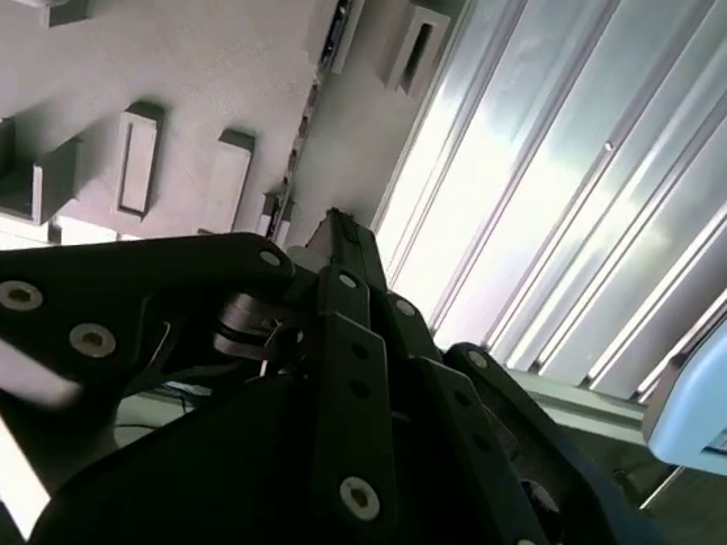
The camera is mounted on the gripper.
1. Does the grey fixture block @ (3,185) appear somewhere other than left of the photo's centre?
no
2. If someone at the camera is told to take the leftmost of the two, which do they pick, the grey plastic holder block @ (410,67) or the grey fixture block @ (3,185)?
the grey fixture block
